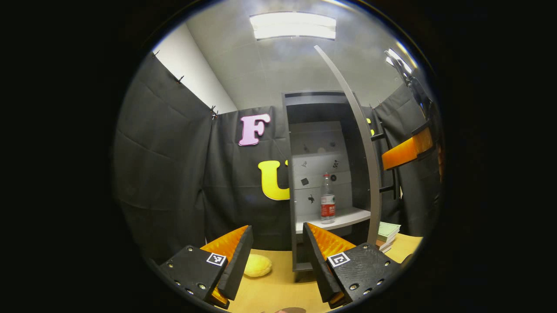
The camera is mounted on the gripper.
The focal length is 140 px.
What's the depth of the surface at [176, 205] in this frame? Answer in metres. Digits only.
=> 0.85
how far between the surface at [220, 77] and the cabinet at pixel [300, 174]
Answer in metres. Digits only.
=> 3.00
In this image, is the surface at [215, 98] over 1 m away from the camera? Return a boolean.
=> True
